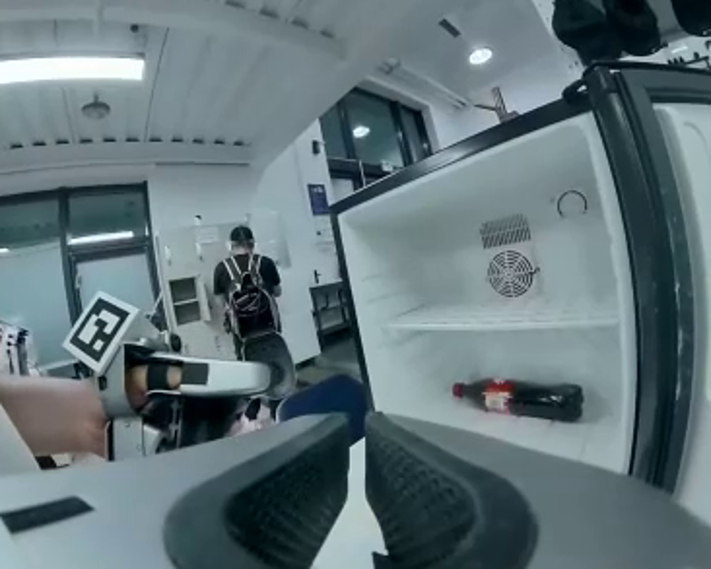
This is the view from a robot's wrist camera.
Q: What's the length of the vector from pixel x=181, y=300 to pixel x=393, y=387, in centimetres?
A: 248.5
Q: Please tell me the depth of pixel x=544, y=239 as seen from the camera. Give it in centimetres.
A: 41.9
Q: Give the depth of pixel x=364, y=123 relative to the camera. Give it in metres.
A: 4.928
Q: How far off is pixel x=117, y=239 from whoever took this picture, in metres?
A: 2.591
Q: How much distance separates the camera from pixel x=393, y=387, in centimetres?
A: 50.9
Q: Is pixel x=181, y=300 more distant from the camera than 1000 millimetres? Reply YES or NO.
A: YES
